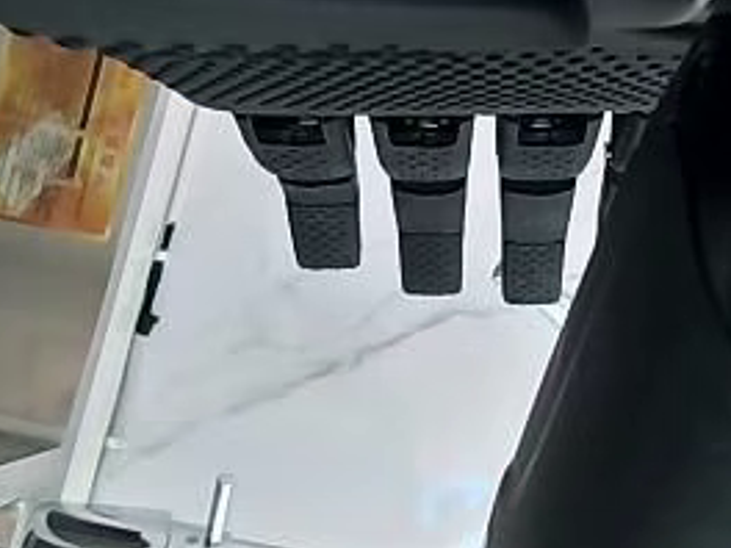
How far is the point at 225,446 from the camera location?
1.964ft

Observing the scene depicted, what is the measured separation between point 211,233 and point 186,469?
16.0cm

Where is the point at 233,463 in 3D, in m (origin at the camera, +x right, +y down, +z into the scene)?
(-0.087, 0.130, 0.599)

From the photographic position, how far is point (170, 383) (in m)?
0.60

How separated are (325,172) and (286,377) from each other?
0.45 m

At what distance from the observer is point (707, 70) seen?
0.176 ft

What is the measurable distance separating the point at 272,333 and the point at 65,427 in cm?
15.3

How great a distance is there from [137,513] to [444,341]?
234 mm

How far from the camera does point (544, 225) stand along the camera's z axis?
0.17m

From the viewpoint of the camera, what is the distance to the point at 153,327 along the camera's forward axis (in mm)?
597

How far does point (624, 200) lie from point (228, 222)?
1.830 feet

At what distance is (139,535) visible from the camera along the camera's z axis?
46.8 centimetres

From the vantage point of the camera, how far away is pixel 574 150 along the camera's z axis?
14.8cm

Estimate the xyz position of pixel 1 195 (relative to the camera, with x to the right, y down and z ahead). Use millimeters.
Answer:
(-179, -40, 457)

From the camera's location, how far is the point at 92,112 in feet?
1.47

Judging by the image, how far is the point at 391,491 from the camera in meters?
0.61

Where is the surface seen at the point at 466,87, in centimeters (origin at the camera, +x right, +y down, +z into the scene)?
(1.3, -2.3, 10.4)
